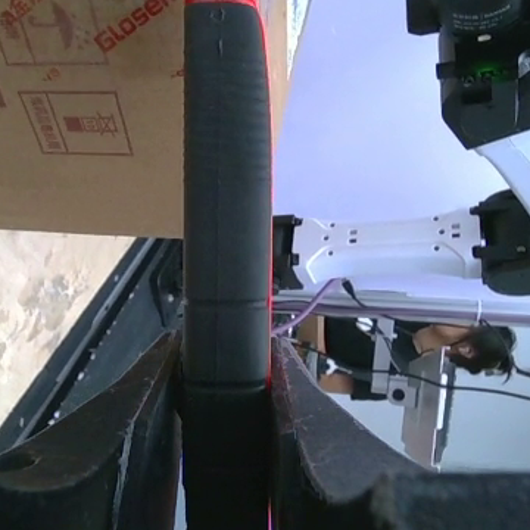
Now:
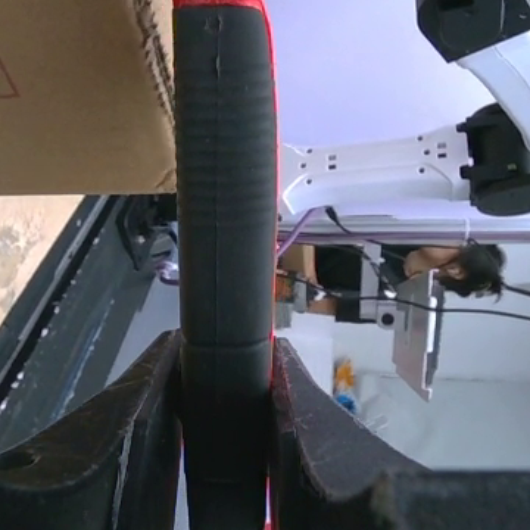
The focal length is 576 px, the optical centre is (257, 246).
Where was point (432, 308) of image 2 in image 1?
[442, 385]
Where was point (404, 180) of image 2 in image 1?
[419, 256]
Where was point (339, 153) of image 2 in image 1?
[360, 229]
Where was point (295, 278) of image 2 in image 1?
[308, 348]
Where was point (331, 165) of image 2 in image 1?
[352, 239]
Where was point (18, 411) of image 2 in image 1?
hidden
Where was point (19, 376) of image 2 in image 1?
[56, 414]
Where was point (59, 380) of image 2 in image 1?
hidden
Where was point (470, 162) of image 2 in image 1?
[482, 243]
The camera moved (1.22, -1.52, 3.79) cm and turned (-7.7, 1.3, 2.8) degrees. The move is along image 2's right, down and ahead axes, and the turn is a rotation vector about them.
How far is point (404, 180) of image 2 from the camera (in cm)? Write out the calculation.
Same point in image 1: (419, 256)
Lens distortion: small
Corrected for the turn = (419, 256) rotated by (7.7, -1.3, -2.8) degrees = (405, 171)
Disparity in y = 171 - 180 = -9 px, too small to triangulate
Estimated depth ≈ 55.2 cm
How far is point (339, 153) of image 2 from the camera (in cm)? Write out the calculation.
Same point in image 1: (360, 229)
Lens distortion: small
Corrected for the turn = (360, 229) rotated by (7.7, -1.3, -2.8) degrees = (345, 146)
Disparity in y = 146 - 153 = -7 px, too small to triangulate
Estimated depth ≈ 58.1 cm
